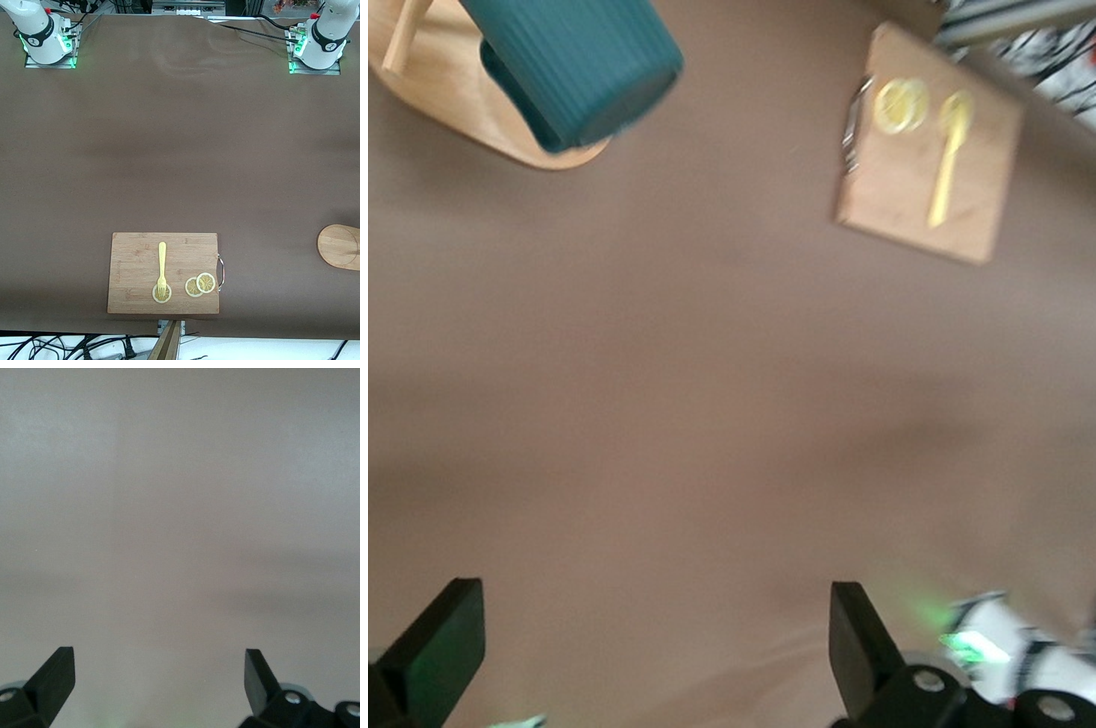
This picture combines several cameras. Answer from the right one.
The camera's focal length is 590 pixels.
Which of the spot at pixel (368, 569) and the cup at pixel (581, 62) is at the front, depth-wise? The cup at pixel (581, 62).
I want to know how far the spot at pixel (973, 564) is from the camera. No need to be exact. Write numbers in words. One hundred seventeen centimetres.
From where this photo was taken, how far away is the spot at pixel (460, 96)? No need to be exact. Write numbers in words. Forty-seven centimetres.
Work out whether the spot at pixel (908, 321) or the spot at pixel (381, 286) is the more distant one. The spot at pixel (908, 321).
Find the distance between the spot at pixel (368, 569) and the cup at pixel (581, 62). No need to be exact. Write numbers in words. Forty-eight centimetres.
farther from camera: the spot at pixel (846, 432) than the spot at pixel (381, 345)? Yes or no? Yes.
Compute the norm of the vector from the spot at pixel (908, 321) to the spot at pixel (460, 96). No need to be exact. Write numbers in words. Sixty-six centimetres.
